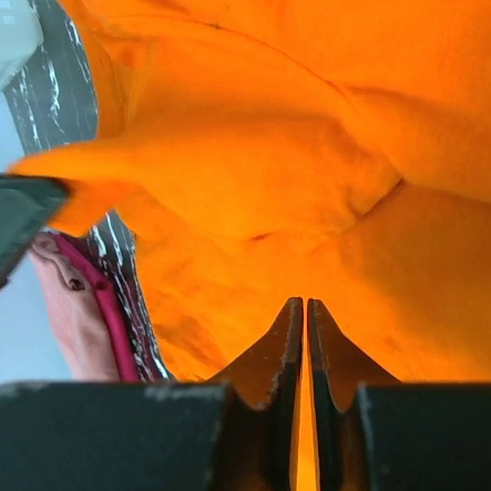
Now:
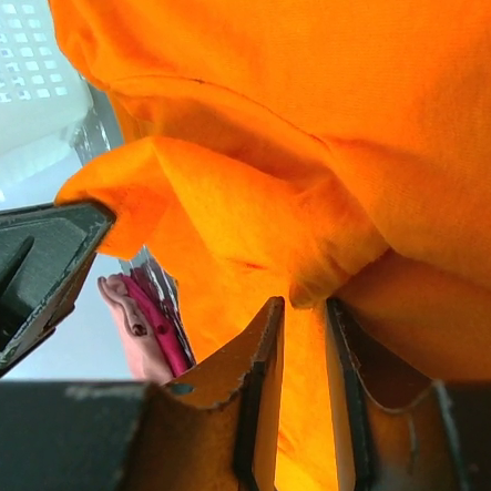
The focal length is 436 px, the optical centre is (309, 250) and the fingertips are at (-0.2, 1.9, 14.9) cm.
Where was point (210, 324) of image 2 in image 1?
[171, 277]
